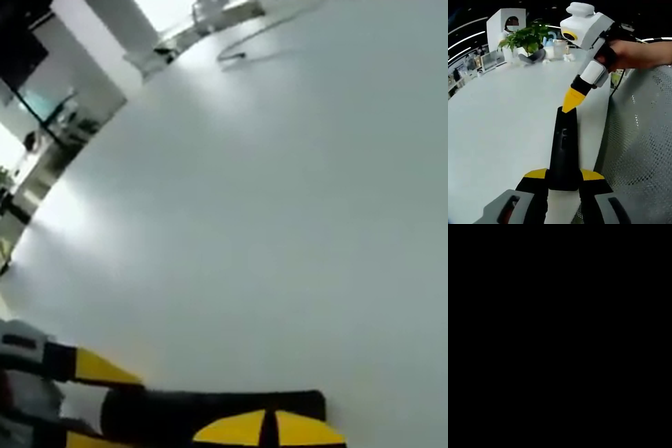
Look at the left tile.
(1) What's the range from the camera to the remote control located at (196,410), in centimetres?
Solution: About 13.0 centimetres from the camera.
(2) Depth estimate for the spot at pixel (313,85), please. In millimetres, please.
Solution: Close to 314 millimetres.
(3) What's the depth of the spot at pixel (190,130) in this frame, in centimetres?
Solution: Close to 39.3 centimetres.
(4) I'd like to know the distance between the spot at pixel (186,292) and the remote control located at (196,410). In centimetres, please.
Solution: About 9.0 centimetres, straight-line.
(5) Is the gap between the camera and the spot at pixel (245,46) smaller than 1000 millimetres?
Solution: Yes.
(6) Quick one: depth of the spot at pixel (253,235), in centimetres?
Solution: Approximately 20.8 centimetres.
